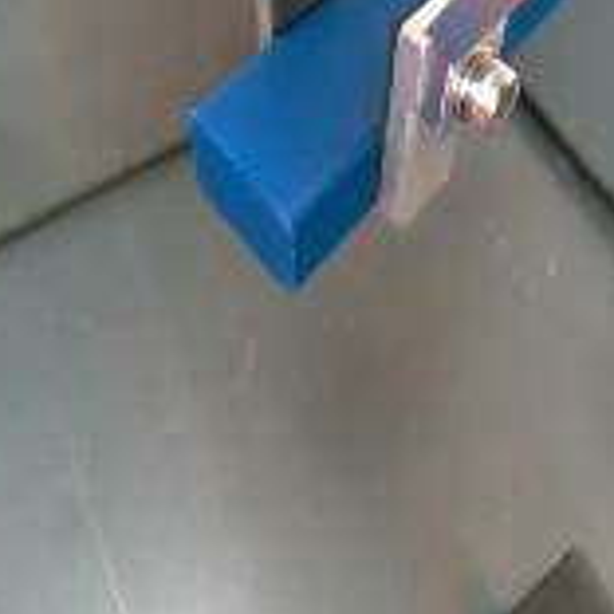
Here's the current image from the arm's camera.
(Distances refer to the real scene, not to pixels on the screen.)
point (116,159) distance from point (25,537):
12.8 centimetres
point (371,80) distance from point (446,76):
3.1 centimetres
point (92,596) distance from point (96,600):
0.2 centimetres
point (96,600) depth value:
22.2 centimetres
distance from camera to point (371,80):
14.2 centimetres
